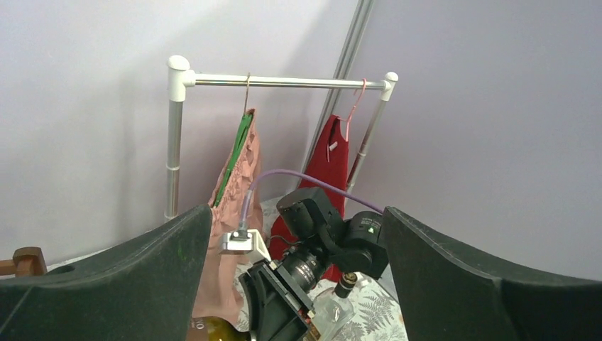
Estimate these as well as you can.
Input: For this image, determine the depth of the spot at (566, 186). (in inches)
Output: Roughly 24.2 inches.
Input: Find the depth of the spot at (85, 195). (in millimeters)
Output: About 670 millimeters from the camera.
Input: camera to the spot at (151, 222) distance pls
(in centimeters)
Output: Maybe 83.8 centimeters.
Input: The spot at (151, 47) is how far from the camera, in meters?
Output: That's 0.589 meters.
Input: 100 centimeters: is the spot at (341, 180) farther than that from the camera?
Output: no
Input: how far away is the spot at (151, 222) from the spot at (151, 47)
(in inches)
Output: ~18.6 inches
